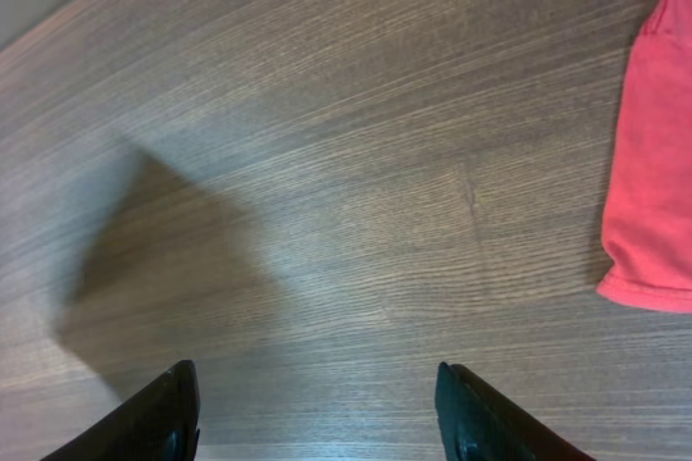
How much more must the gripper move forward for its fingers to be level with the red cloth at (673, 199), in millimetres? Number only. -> 156
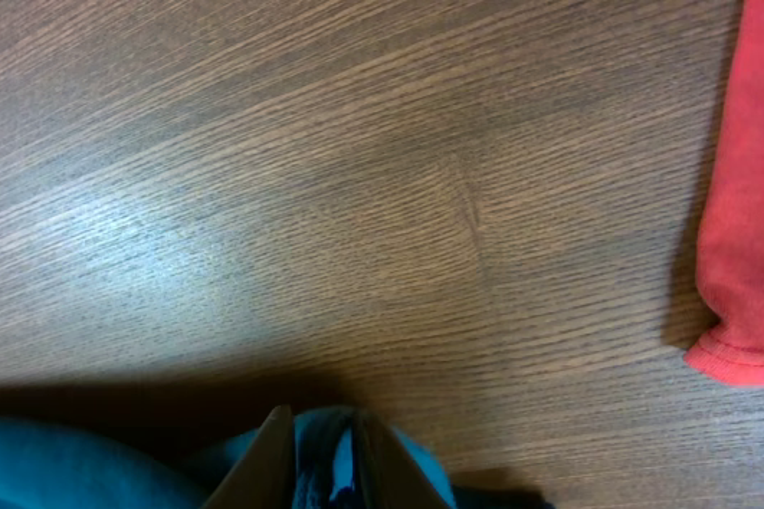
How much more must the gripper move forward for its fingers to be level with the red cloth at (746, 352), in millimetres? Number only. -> 63
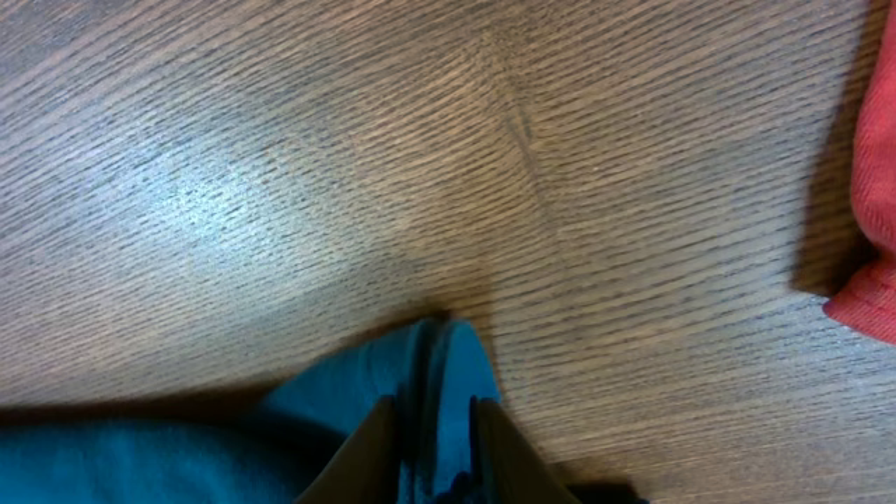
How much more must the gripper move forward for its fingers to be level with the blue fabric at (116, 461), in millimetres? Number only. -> 54
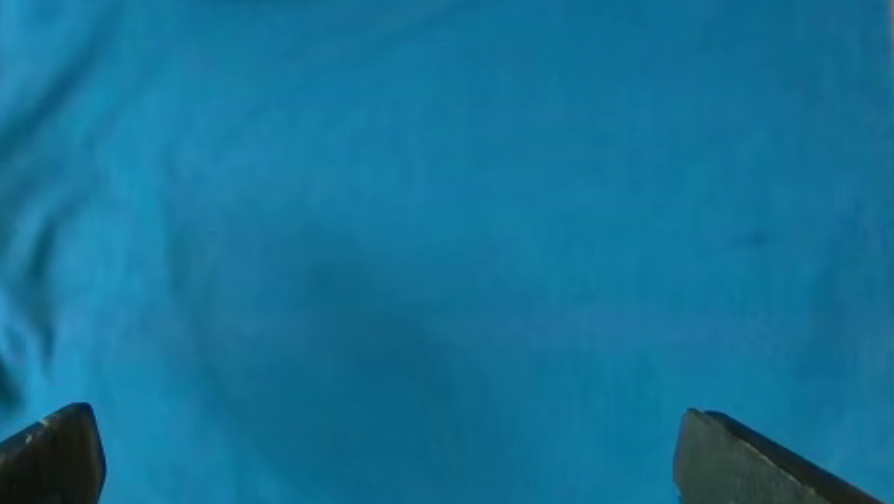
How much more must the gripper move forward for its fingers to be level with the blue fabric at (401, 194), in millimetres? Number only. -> 321
